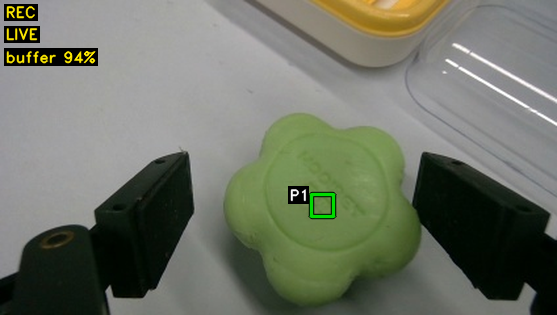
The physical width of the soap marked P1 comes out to 2.3 inches.
